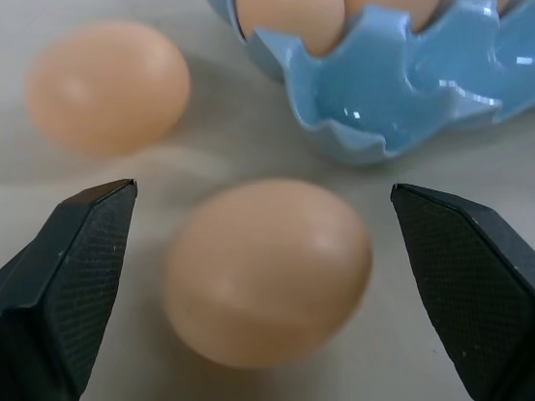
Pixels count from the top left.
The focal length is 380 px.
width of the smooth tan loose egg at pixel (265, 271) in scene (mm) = 48
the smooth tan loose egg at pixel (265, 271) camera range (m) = 0.08
